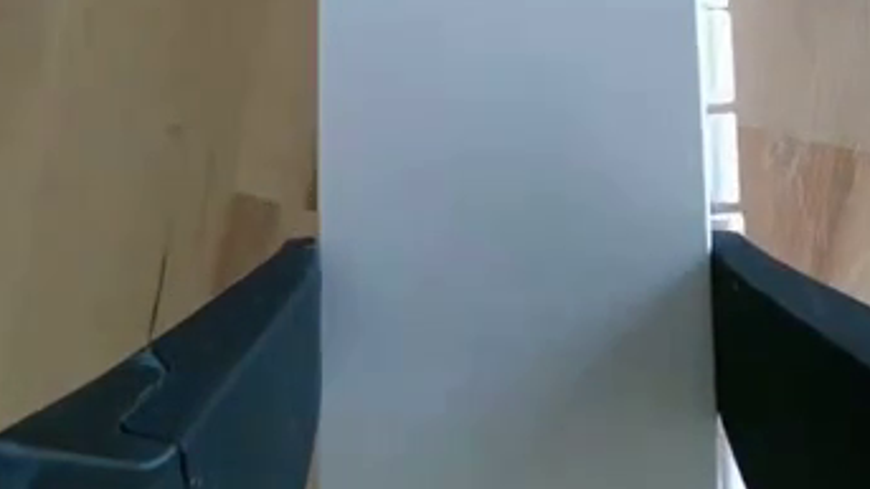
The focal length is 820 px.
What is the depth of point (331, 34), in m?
0.10
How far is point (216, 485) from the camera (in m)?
0.06
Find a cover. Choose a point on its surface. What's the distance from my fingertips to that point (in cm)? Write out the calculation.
Where the fingertips would meet: pixel (521, 282), depth ~ 10.9 cm
Cover: pixel (508, 64), depth ~ 10.2 cm
Ahead = object depth - fingertip depth = 10.2 - 10.9 = -0.7 cm
Right of the fingertips ~ -0.2 cm
Down from the fingertips ~ -2.8 cm
Straight-line distance = sqrt(ahead**2 + right**2 + down**2) = sqrt((-0.7)**2 + (-0.2)**2 + (-2.8)**2) = 2.9 cm
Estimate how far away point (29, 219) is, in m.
0.16
